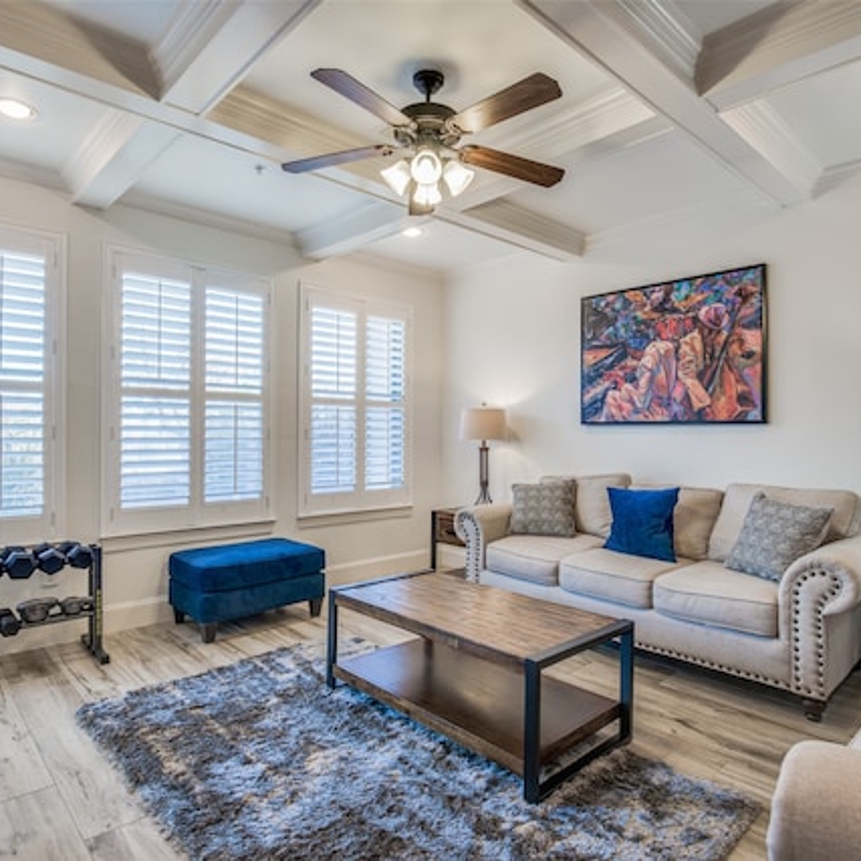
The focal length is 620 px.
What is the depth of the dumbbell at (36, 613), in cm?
327.0
